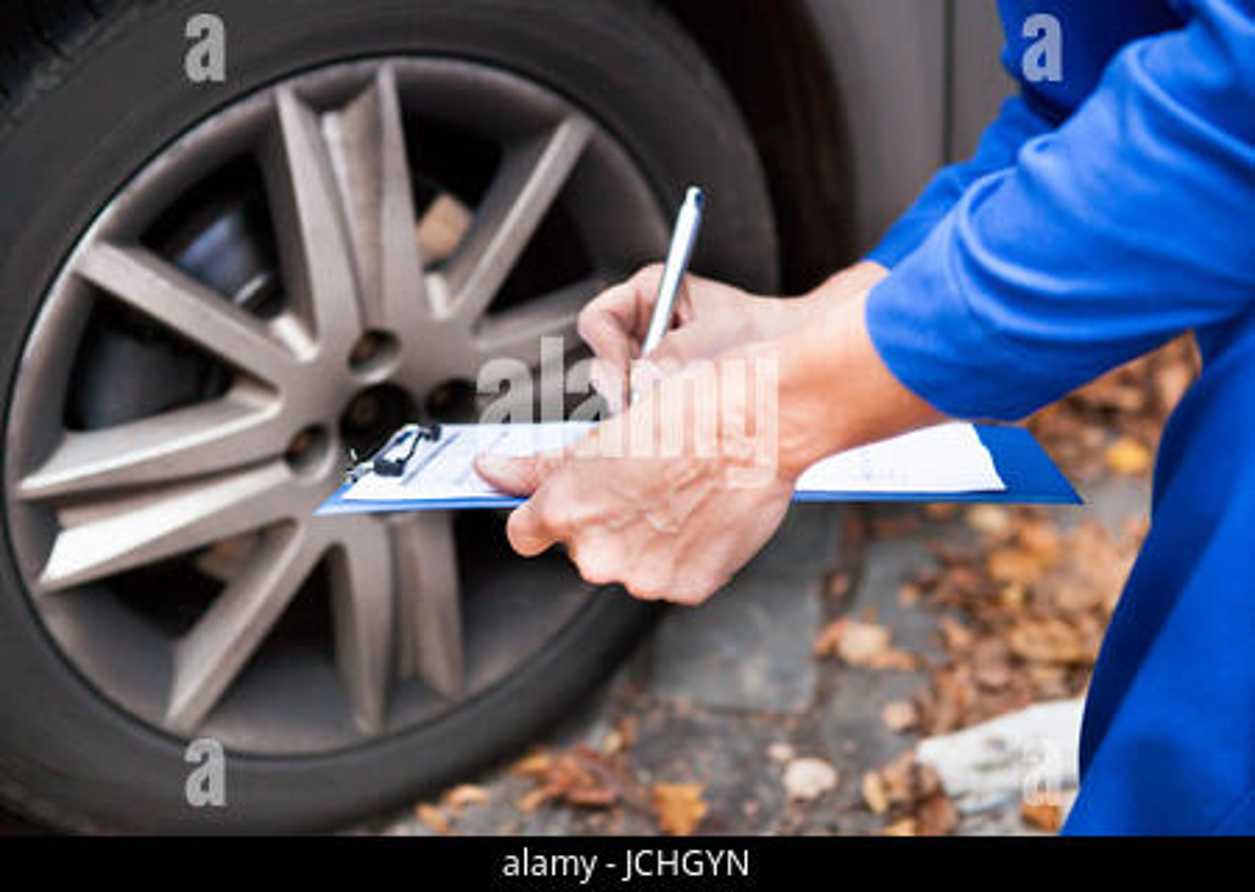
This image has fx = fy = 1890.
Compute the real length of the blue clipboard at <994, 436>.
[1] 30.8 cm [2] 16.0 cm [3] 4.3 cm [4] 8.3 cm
1
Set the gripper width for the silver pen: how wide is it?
0.9 cm
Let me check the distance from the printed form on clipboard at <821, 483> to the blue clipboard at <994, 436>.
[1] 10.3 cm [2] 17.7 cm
1
